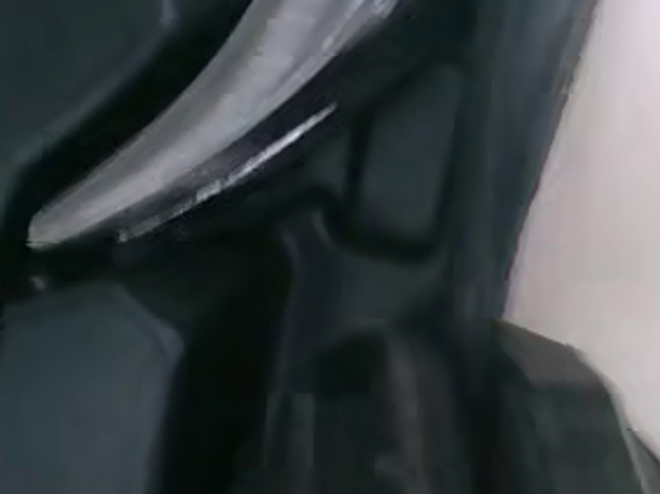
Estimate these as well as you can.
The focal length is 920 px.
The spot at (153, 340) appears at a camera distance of 8.9 centimeters.
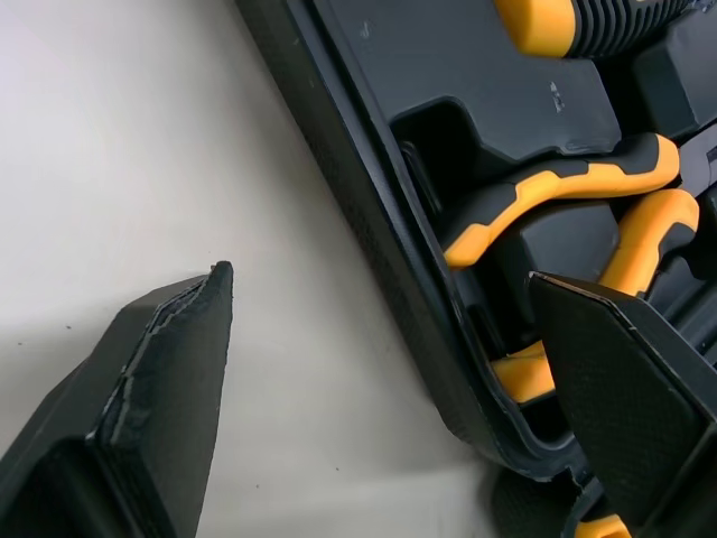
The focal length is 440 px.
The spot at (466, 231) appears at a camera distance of 9.9 centimeters.
